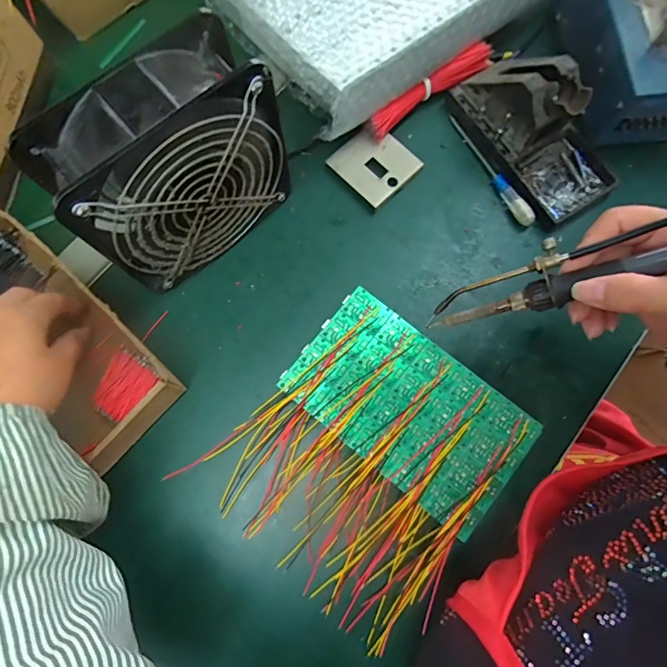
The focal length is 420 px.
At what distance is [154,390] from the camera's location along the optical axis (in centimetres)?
29.6

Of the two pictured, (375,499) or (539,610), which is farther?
(375,499)

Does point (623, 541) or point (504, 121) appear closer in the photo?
point (623, 541)

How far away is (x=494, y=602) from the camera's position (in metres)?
0.224

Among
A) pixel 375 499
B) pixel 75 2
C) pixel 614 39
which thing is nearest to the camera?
pixel 375 499

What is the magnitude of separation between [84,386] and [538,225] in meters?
0.410

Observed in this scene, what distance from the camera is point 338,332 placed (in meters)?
0.325

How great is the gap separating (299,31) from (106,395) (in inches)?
13.38

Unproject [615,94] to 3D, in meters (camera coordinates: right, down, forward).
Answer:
(0.235, -0.200, 0.348)

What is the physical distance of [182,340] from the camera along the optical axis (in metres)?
0.352

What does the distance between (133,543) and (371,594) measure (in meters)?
0.181

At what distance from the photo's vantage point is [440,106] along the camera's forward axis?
0.401m

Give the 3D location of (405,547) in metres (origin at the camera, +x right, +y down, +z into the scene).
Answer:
(0.053, 0.157, 0.307)

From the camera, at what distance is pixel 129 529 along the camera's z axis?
0.311 m

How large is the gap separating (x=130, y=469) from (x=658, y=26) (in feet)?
1.805

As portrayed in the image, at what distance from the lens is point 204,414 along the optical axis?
34.0cm

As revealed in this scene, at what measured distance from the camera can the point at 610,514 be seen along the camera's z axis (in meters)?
0.232

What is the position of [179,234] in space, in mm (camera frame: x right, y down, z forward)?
(-112, -72, 303)

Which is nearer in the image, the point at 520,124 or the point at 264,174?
the point at 264,174

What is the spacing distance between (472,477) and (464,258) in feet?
0.601

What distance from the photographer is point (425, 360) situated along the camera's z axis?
32.1 centimetres

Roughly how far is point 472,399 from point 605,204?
0.766ft

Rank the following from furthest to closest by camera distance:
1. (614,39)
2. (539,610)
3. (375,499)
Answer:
(614,39)
(375,499)
(539,610)
